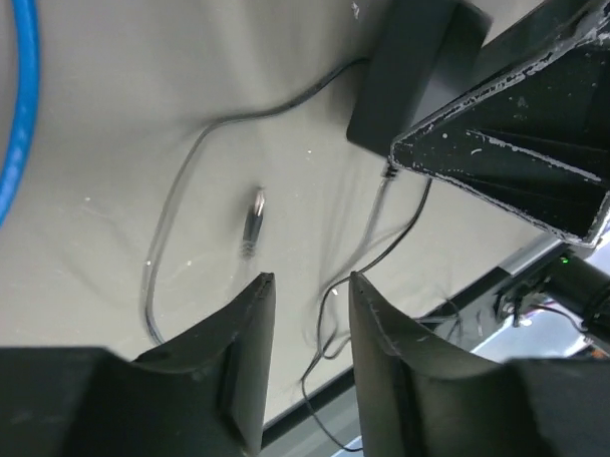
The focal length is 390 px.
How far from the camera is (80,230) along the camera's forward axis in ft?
0.56

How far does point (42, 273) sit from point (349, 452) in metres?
0.44

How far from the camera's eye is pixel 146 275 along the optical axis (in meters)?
0.20

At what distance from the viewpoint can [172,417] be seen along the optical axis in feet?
0.18

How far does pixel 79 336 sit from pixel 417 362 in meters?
0.19

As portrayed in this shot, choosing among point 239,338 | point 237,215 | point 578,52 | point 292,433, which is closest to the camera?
point 239,338

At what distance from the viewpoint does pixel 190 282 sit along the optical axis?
21.7 cm

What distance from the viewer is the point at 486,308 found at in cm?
46.6

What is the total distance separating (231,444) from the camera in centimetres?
7.8

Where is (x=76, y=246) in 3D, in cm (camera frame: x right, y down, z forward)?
(-10.1, 0.8, 17.2)

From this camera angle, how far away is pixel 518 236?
1.354ft

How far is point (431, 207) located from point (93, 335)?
24.0 centimetres

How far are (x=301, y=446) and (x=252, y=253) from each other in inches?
11.01

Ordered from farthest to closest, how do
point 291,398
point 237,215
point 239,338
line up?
point 291,398 → point 237,215 → point 239,338

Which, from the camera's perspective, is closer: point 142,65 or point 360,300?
point 360,300

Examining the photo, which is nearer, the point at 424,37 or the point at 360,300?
the point at 360,300

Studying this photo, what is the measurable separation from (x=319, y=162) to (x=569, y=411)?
195 millimetres

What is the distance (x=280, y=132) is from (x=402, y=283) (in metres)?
0.20

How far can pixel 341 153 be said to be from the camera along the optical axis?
22.3 cm

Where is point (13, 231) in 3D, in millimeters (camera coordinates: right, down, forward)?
(-116, 1, 155)

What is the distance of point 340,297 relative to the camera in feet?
0.99

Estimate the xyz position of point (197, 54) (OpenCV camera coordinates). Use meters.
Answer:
(-0.043, -0.069, 0.156)

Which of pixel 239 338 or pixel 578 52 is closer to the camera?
pixel 239 338
